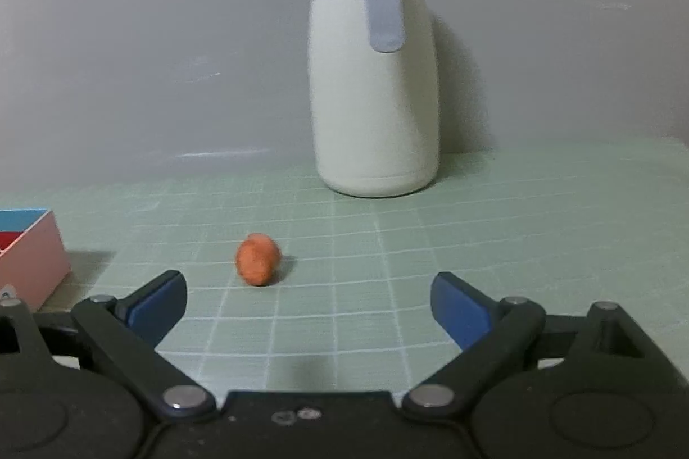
If someone claimed the small orange at (259, 253) is smaller than the white thermos jug, would they be in error?
A) no B) yes
A) no
If the arm was aimed at the small orange at (259, 253) but stopped at the white thermos jug, on which side of its target did it miss, left or right?
A) left B) right
B) right
If the white thermos jug were pushed straight toward the small orange at (259, 253), which way would it move from the camera's view, right or left?
A) left B) right
A) left
